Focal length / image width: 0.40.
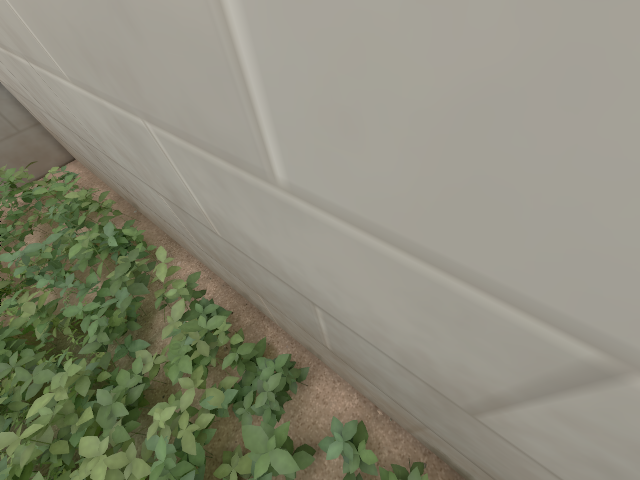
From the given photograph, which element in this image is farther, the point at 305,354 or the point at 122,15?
the point at 305,354

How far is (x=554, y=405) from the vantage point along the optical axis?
0.546ft

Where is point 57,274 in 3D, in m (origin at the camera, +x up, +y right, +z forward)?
(-0.119, -0.904, 0.940)

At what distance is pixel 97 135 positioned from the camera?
53.8cm

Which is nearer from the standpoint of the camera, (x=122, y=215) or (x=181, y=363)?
(x=181, y=363)

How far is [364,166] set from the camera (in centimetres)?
13.0

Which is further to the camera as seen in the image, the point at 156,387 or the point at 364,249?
the point at 156,387

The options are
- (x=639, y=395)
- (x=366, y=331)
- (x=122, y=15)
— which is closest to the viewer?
(x=639, y=395)

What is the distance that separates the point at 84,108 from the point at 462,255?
1.939 ft

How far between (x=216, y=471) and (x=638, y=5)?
2.597ft

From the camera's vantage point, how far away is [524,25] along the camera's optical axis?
6.5 centimetres

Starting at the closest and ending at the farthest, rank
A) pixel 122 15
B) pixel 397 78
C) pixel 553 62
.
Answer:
pixel 553 62 < pixel 397 78 < pixel 122 15

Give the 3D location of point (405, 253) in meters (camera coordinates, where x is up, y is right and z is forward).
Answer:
(-0.008, 0.049, 0.157)

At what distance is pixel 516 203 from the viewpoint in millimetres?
95

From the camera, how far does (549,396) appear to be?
16.3 cm

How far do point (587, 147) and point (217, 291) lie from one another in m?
0.920

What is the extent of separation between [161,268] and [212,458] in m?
0.462

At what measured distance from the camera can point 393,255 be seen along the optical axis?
0.166 m

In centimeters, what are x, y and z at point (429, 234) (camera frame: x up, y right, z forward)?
(0.3, 5.4, 13.4)

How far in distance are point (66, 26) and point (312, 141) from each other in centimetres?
29.0

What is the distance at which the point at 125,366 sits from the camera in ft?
2.510

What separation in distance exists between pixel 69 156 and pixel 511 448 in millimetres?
2016

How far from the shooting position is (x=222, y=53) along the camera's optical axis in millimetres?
140
